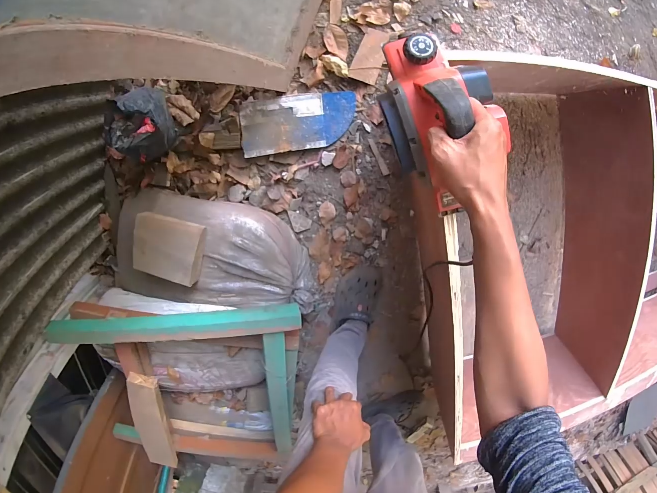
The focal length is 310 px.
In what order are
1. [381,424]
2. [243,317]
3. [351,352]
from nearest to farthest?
1. [243,317]
2. [351,352]
3. [381,424]

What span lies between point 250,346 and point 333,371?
259 millimetres

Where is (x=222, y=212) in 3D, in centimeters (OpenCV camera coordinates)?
(-27.2, -8.7, 75.1)

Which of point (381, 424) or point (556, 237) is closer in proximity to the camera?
point (556, 237)

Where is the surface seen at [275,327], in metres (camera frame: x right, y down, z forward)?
(-0.124, 0.183, 0.683)

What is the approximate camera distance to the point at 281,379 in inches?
30.34

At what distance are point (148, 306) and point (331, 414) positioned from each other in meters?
0.580

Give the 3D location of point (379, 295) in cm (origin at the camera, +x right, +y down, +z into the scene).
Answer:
(16.4, 15.8, 98.5)

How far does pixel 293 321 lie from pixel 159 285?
430 millimetres

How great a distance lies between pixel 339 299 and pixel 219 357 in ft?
1.376

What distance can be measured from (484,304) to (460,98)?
211mm

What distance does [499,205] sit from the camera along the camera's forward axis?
262 mm

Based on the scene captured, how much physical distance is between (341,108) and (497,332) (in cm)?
69.0

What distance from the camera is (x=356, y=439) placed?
1.522ft

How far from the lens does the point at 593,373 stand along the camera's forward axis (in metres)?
0.649

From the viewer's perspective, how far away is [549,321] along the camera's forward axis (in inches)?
37.38

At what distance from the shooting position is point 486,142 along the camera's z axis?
0.840 ft

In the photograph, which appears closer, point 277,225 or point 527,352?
point 527,352

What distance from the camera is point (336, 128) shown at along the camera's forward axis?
2.590 ft

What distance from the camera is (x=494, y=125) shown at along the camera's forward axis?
255 mm

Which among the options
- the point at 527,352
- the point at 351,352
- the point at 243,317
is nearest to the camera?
the point at 527,352

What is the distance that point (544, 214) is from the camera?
826 mm

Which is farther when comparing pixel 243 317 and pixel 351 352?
pixel 351 352
